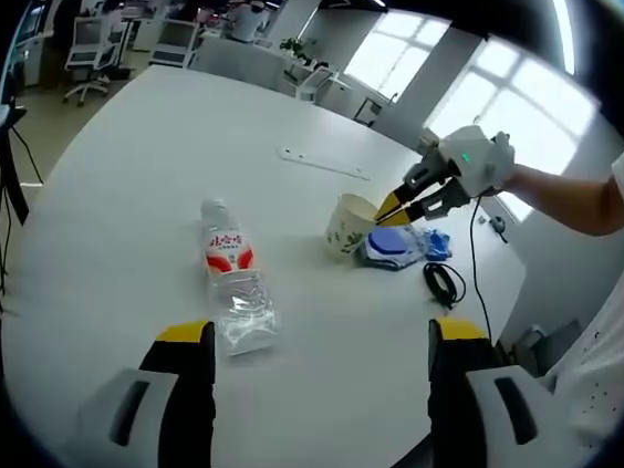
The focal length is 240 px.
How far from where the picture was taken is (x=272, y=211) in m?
0.360

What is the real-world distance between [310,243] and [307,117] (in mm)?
633

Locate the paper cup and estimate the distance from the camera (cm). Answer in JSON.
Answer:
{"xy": [351, 221], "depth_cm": 30.8}

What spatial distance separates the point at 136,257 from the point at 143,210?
72 mm

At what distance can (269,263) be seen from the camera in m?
0.291

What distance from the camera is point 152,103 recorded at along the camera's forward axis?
403 millimetres

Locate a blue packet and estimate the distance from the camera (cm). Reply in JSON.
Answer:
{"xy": [391, 246], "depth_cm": 43.4}

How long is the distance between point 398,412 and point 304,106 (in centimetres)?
105.0

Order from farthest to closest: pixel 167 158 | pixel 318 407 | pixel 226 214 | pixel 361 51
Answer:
pixel 361 51 > pixel 167 158 > pixel 226 214 > pixel 318 407

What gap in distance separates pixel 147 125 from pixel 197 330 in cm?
45.7

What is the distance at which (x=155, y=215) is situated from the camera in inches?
9.77

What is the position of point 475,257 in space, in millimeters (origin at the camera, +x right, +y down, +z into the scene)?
(591, 93, 695)

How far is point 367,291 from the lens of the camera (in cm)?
33.8

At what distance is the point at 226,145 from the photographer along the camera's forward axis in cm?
42.5

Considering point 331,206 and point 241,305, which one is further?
point 331,206

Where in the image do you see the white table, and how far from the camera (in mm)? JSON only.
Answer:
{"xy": [127, 168], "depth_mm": 263}

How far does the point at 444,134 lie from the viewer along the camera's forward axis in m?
2.366

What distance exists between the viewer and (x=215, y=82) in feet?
2.207

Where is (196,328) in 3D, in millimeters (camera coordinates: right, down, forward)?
(-56, 46, 96)

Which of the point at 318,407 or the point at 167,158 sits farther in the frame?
the point at 167,158

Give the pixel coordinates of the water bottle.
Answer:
(232, 279)

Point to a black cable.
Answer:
(444, 284)
